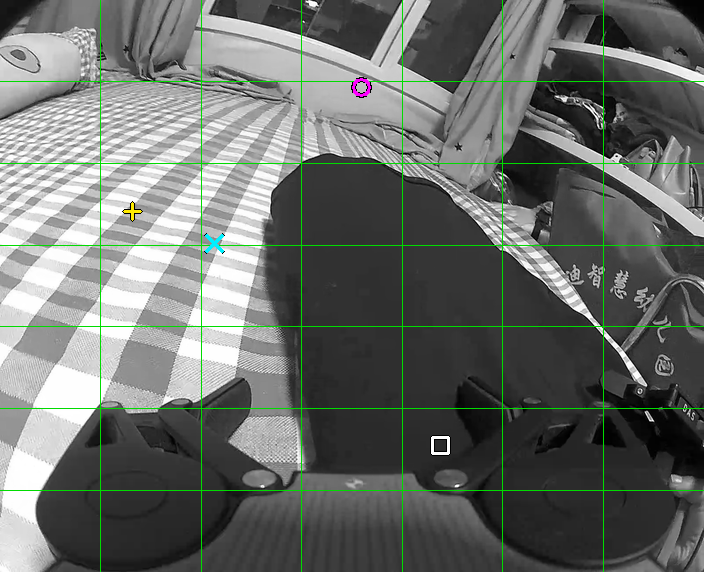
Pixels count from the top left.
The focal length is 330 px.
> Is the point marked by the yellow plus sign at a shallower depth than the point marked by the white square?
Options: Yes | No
No
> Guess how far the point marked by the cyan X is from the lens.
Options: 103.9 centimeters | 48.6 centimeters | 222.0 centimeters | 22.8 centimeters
22.8 centimeters
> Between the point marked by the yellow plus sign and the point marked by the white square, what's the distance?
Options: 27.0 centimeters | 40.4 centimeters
27.0 centimeters
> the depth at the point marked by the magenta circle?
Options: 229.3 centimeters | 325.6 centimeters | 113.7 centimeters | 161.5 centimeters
113.7 centimeters
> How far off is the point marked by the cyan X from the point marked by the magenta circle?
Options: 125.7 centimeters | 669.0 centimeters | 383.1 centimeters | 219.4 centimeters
125.7 centimeters
